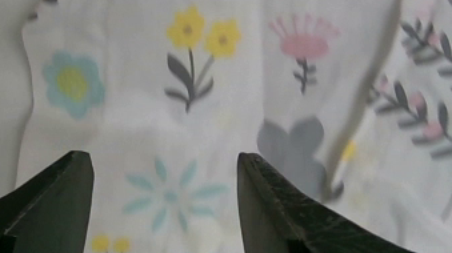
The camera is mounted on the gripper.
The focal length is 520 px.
lateral move to align with the cloth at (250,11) = right 0.03 meters
the cloth along-axis offset from fingertips = 0.08 meters
